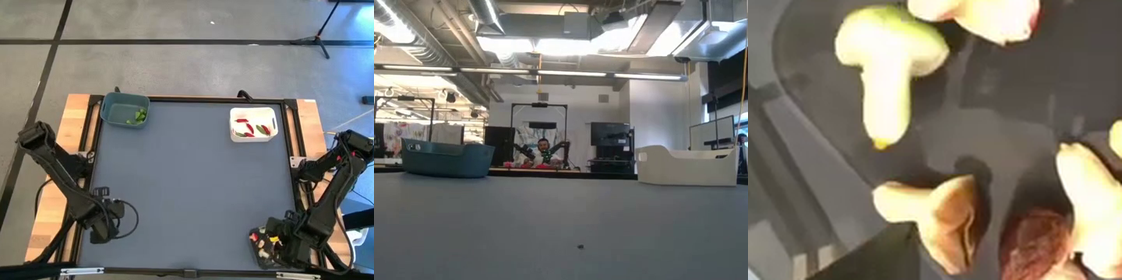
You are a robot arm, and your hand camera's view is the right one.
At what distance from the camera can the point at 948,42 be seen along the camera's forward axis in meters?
0.182

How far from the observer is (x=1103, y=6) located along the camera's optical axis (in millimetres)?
164

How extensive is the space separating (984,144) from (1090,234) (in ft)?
0.147

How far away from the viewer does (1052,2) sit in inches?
6.61

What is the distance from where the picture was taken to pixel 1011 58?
0.178 metres

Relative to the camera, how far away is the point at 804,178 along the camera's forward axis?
0.219 m

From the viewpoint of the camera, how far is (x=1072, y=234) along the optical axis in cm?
17.7

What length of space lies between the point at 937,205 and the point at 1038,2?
2.56 inches

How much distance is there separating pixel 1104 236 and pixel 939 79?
7.1 centimetres

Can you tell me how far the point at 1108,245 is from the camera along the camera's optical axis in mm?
168

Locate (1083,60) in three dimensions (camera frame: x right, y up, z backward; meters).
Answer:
(0.044, 0.024, -0.170)

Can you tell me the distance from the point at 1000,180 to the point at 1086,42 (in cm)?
5.4

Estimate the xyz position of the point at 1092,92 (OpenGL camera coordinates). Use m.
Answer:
(0.048, 0.014, -0.173)

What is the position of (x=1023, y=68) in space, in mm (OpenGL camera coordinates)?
(28, 22, -177)

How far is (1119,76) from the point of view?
16.8 centimetres

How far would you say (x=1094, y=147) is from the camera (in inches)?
7.03
